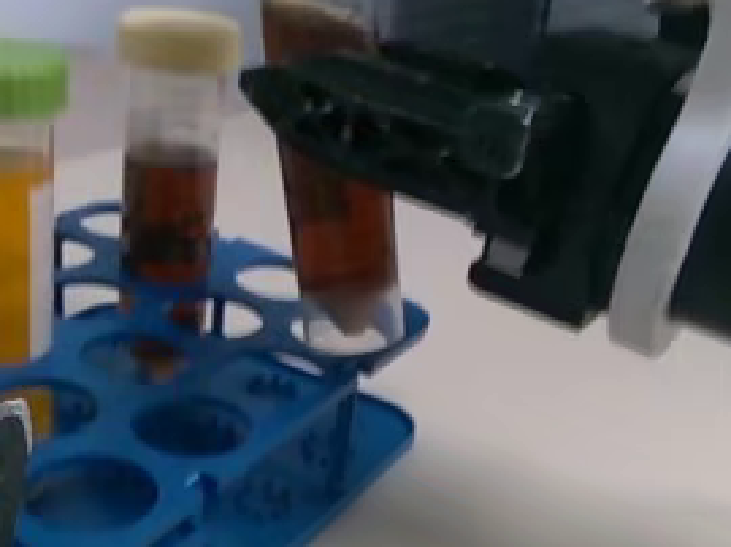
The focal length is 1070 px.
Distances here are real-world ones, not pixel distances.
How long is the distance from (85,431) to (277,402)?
4.9 centimetres

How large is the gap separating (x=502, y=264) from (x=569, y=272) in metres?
0.015

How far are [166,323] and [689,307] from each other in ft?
0.458

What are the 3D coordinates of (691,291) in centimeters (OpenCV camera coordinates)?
(6.5, 0.4, 21.8)

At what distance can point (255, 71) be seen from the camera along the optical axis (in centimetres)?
25.5

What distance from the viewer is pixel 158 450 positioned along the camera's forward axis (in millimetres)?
232

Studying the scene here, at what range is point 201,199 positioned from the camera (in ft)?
1.037

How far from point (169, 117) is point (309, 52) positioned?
0.221ft

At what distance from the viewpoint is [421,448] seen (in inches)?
13.27

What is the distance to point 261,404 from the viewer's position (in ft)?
0.855

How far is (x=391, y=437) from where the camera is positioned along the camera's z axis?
1.090 feet

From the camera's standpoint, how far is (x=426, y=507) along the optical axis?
30.7 cm

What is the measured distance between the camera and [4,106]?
0.774 feet

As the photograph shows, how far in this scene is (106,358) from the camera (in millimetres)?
276

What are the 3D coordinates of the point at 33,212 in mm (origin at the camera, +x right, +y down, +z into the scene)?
(-79, -14, 253)

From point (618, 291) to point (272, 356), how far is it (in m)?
0.101

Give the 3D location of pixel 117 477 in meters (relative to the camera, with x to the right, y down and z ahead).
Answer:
(-0.054, 0.045, 0.230)
